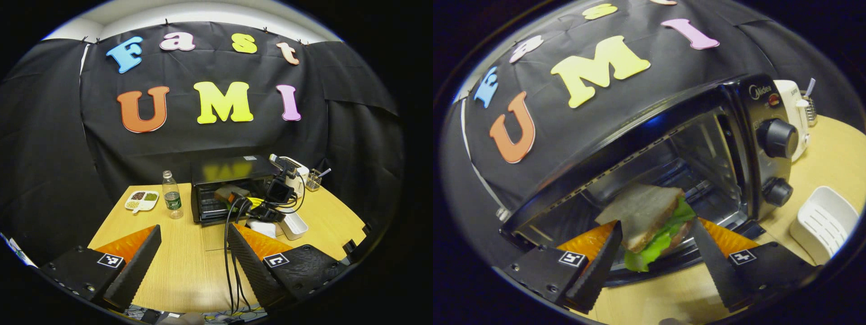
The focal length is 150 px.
Estimate the distance from the camera to the table located at 179,266. about 291 mm
Estimate the distance from the camera to the spot at pixel 222,266. about 301 mm
Estimate the distance from the camera to the spot at pixel 109,248. about 68 mm
Estimate the distance from the camera to the spot at pixel 97,97. about 554 mm
Estimate the distance from the camera to the spot at pixel 189,130. about 779 mm
Estimate the distance from the camera to the spot at pixel 145,233. about 109 mm
